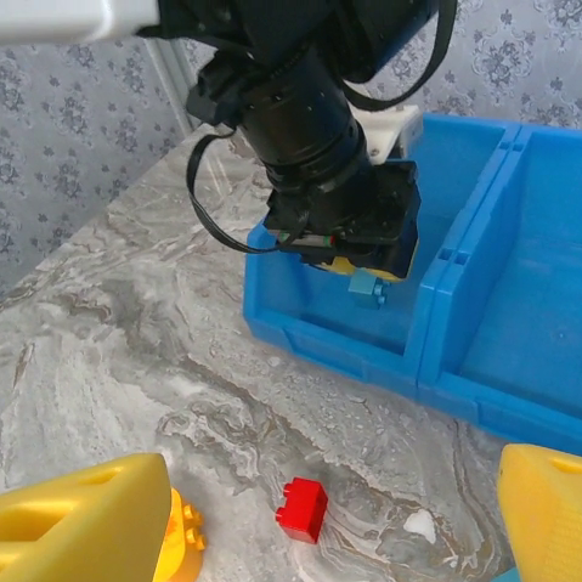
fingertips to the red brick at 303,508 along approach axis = 144 mm
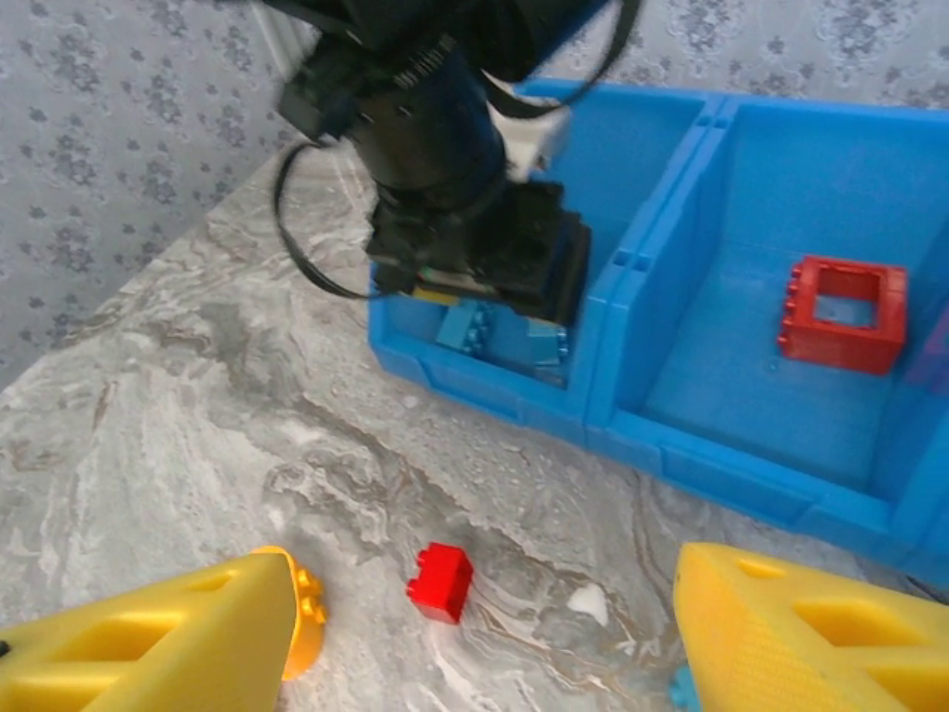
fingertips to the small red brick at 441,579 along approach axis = 148 mm
